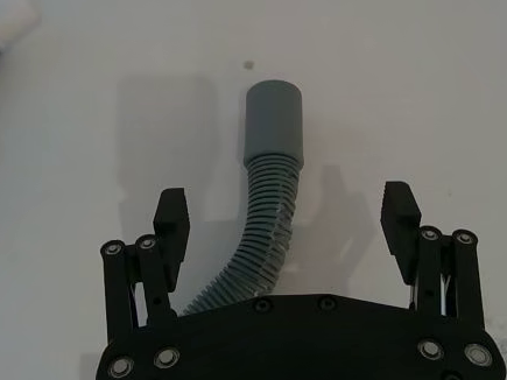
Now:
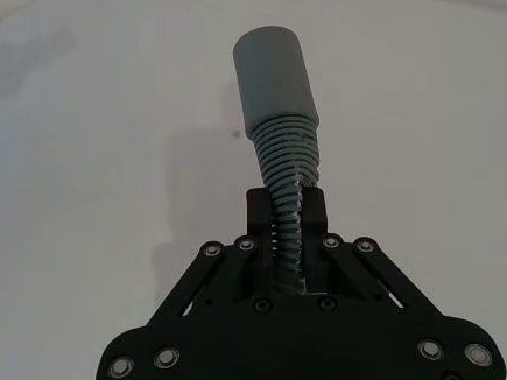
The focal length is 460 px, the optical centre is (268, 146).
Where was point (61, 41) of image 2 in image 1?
out of view
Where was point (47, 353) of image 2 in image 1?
[60, 326]
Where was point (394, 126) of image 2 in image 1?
[417, 44]
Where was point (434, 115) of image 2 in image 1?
[459, 30]
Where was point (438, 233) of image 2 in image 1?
[478, 157]
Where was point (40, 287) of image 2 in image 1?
[39, 253]
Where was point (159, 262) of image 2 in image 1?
hidden
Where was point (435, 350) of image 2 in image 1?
on the gripper
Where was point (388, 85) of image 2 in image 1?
out of view
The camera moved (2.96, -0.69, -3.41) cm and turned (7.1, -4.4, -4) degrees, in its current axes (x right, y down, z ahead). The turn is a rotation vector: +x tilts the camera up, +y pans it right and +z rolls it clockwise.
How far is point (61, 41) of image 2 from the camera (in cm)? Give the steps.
In image 1: out of view, so can't triangulate
Estimated depth ~ 35.5 cm
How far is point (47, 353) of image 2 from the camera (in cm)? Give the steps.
In image 1: (60, 326)
Lens distortion: small
Without the rotation = (60, 326) rotated by (-7.1, 4.4, 4) degrees = (77, 374)
Parallax in x = 77 - 47 = 30 px
Pixels from centre = 77 - 268 = -191 px
Depth = (focal length * move right - pixels from centre * move ahead) / parallax = (460 * 2.96 - (-191) * (-3.41)) / 30 = (1361.6 - 651.31) / 30 = 710.29 / 30 = 23.7 cm
